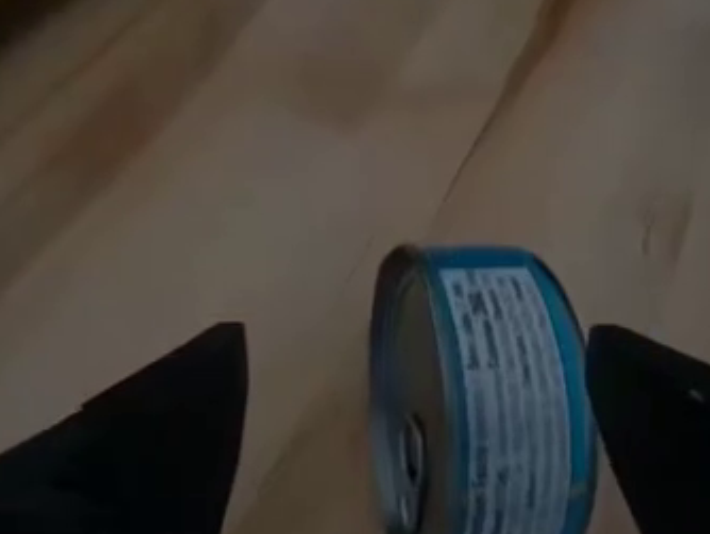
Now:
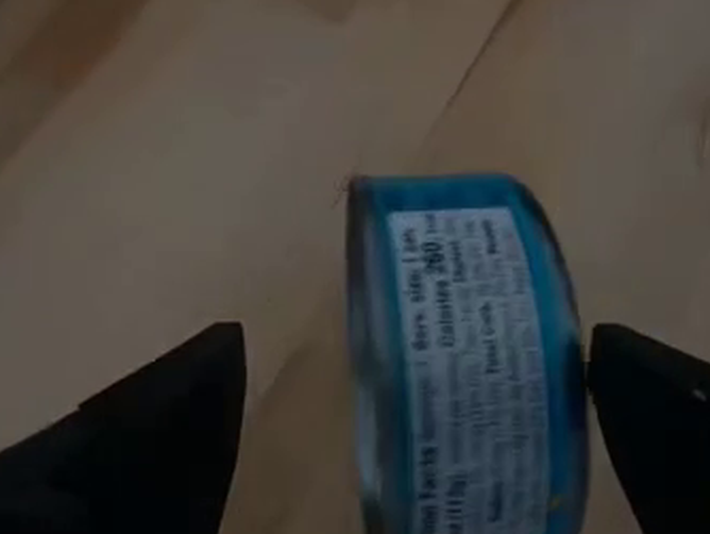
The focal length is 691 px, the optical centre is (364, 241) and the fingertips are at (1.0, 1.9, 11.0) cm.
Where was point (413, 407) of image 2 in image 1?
[469, 413]
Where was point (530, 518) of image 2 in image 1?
[555, 506]
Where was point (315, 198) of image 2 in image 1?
[332, 274]
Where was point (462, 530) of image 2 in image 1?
[504, 516]
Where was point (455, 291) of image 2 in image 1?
[496, 326]
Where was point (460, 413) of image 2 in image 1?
[504, 418]
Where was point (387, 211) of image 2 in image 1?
[438, 268]
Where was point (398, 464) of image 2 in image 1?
[459, 459]
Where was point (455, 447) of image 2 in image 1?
[502, 445]
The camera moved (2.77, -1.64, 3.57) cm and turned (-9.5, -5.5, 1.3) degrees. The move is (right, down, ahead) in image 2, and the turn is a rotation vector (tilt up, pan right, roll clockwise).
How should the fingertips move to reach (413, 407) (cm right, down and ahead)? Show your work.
Match in image 1: (469, 413)
Lens distortion: small
Without the rotation = (469, 413) rotated by (9.5, 5.5, -1.3) degrees = (537, 294)
Shift in x = 537 − 413 = 124 px
Pixels from centre = 537 − 364 = 173 px
Depth = (focal length × move right − pixels from centre × move ahead) / shift = (691 × 2.77 − 173 × 3.57) / 124 = (1914.07 − 617.61) / 124 = 1296.46 / 124 = 10.5 cm
Right of the camera = (x − centre x) × depth / focal length = (413 − 364) × 10.5 / 691 = 0.7 cm
Down from the camera = (y − centre y) × depth / focal length = (407 − 241) × 10.5 / 691 = 2.5 cm
Offset = (right, down, depth) − fingertips = (0.7, 2.5, 10.5) − (1.0, 1.9, 11.0) = (-0.3, 0.6, -0.5) cm
Is that point where the fingertips would close? yes
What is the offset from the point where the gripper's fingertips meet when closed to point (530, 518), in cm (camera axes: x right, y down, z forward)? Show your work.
Match in image 1: (555, 506)
Lens distortion: small
Without the rotation = (555, 506) rotated by (9.5, 5.5, -1.3) degrees = (622, 382)
Shift in y = 382 − 518 = -136 px
Pixels from centre = 382 − 241 = 141 px
Depth = (focal length × move down − pixels from centre × move ahead) / shift = (691 × (-1.64) − 141 × 3.57) / (-136) = (-1133.24 − 503.37) / (-136) = -1636.61 / (-136) = 12.0 cm
Right of the camera = (x − centre x) × depth / focal length = (530 − 364) × 12.0 / 691 = 2.9 cm
Down from the camera = (y − centre y) × depth / focal length = (518 − 241) × 12.0 / 691 = 4.8 cm
Offset = (right, down, depth) − fingertips = (2.9, 4.8, 12.0) − (1.0, 1.9, 11.0) = (1.9, 2.9, 1.0) cm
Is that point where the fingertips would close? no
